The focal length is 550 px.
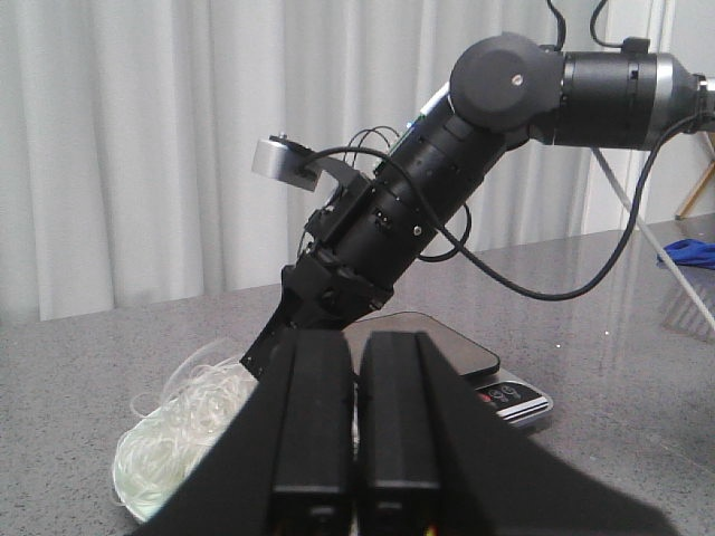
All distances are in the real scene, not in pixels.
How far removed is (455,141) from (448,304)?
43.3 cm

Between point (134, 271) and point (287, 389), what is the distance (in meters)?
0.698

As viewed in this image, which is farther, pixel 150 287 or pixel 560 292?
pixel 560 292

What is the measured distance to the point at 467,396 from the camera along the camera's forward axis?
88 mm

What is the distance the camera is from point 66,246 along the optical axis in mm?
663

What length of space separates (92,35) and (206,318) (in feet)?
1.171

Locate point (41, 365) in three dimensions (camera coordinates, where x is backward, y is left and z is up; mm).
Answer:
(-556, 318, -123)

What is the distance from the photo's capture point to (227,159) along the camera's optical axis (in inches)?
30.20

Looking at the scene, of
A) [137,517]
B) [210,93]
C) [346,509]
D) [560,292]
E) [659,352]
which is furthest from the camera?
[560,292]

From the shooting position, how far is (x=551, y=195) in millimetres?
1102

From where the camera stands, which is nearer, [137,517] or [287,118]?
[137,517]

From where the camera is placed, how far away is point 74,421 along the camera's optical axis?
45.9 centimetres

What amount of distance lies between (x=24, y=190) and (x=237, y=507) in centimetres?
69.4

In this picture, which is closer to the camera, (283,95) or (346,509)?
(346,509)

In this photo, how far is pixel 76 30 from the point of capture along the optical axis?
2.045 ft

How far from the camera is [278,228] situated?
797mm

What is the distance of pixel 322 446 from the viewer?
0.260 feet

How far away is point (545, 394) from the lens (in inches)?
18.46

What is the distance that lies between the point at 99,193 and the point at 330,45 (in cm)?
37.5

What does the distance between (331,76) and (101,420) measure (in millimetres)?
549

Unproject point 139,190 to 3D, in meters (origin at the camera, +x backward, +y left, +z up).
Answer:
(-0.708, 0.282, 0.068)

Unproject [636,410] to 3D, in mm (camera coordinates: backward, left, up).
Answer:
(-488, -245, -148)

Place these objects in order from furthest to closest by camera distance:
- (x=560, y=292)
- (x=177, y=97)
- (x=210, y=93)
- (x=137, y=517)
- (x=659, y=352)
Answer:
1. (x=560, y=292)
2. (x=210, y=93)
3. (x=177, y=97)
4. (x=659, y=352)
5. (x=137, y=517)
